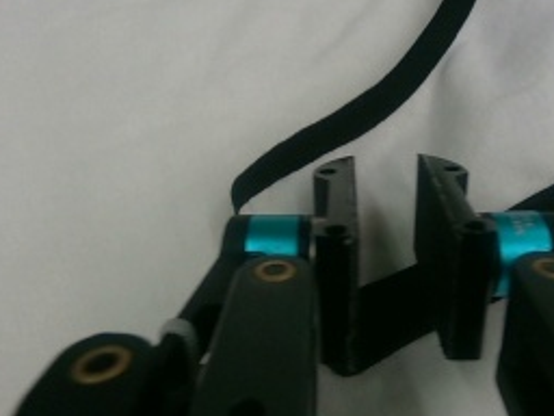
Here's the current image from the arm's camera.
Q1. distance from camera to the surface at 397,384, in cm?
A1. 9.8

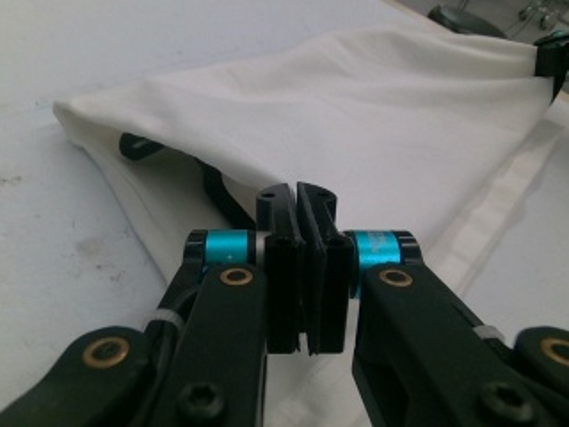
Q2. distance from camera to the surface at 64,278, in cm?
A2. 13.2

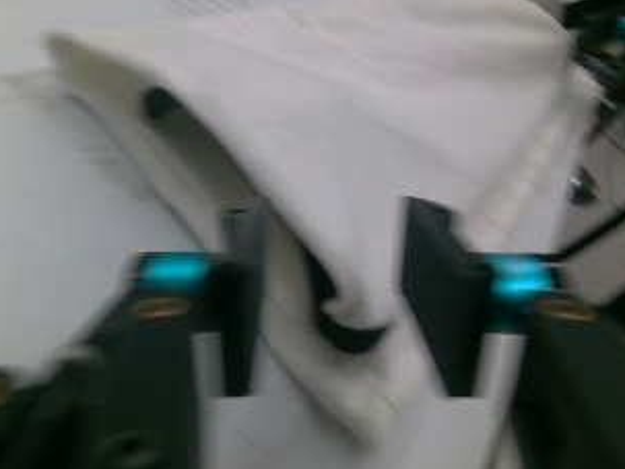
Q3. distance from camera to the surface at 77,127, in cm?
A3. 16.0

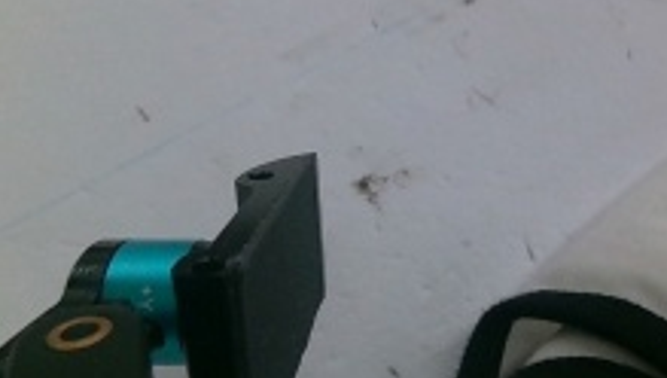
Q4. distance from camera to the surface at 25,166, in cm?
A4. 15.9

